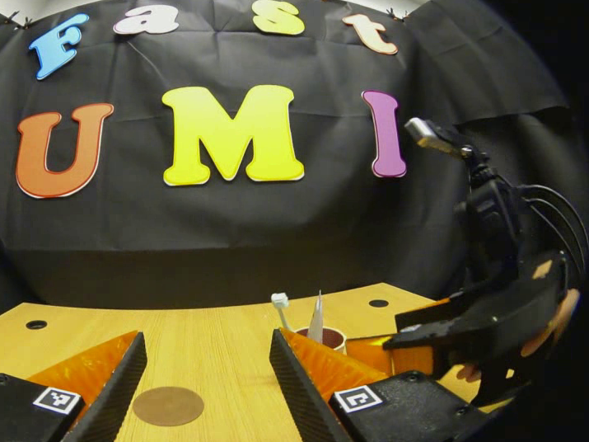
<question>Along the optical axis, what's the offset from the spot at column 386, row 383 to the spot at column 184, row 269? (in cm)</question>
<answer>46.9 cm.</answer>
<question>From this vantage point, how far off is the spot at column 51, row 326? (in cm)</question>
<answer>32.3 cm.</answer>
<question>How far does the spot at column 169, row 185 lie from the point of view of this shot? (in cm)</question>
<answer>54.3 cm.</answer>
